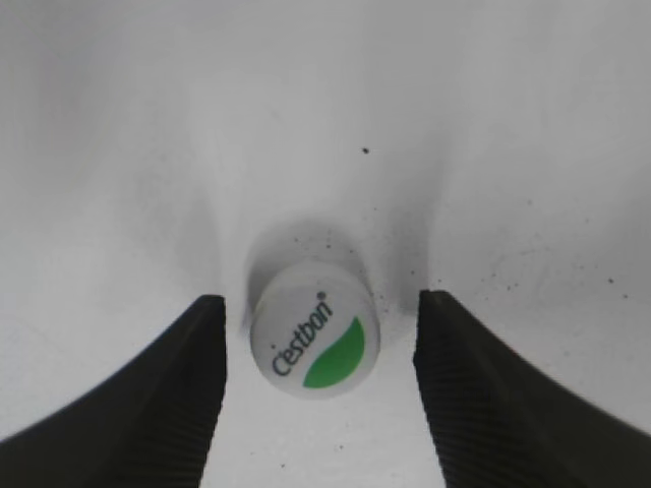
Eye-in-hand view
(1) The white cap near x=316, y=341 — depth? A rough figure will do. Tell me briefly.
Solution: The depth is 0.11 m.
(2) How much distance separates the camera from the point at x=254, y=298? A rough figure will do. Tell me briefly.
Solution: I'd say 0.12 m.
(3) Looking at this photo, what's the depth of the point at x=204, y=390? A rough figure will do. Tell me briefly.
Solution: 0.10 m.
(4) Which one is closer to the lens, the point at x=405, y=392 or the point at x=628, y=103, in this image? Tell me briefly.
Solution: The point at x=628, y=103, by the look of it.
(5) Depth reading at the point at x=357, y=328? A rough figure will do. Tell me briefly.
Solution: Approximately 0.11 m.
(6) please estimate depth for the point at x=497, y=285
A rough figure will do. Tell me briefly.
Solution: Approximately 0.12 m.
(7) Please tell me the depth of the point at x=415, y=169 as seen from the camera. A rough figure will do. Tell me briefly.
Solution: Somewhere near 0.11 m.
